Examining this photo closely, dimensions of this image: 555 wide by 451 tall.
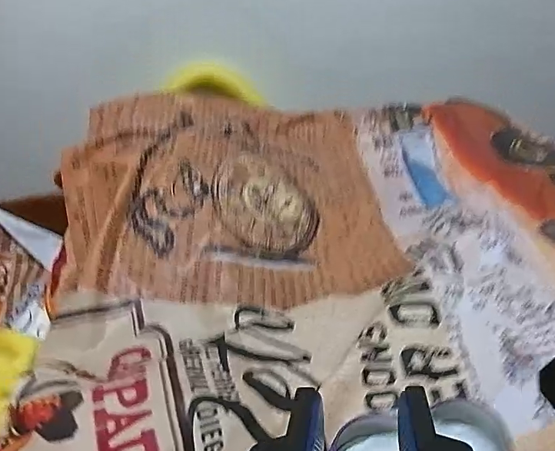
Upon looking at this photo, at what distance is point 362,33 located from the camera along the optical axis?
4.156 ft

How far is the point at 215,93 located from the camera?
4.232 feet

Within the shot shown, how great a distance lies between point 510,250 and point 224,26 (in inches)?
41.54

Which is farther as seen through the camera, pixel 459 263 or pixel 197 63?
pixel 197 63

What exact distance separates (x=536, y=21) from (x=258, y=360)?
1.471m

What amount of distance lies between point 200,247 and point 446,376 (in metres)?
0.270

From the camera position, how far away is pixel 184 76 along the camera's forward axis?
125.9 cm

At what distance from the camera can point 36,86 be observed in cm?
121.4

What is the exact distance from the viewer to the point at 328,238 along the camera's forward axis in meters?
0.534

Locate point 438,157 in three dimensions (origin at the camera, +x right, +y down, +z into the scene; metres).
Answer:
(0.238, -0.107, 0.678)

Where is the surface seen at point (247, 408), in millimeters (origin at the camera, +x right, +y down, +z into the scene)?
(-20, 109, 272)

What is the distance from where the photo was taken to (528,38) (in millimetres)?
1294

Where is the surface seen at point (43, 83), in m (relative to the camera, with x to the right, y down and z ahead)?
(-0.691, -0.422, 1.214)

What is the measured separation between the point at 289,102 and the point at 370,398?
3.879 ft

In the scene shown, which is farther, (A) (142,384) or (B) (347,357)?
(B) (347,357)

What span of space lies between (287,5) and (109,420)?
1.198m

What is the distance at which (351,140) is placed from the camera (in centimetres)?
71.9

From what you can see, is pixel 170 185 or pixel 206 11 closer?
pixel 170 185

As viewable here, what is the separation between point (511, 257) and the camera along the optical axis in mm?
405

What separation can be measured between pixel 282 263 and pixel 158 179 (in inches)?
6.23

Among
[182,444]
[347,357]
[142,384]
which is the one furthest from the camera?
[347,357]

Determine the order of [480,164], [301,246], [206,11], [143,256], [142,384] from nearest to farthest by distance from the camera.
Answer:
[142,384] < [143,256] < [301,246] < [480,164] < [206,11]

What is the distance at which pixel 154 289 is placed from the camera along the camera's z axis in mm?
442
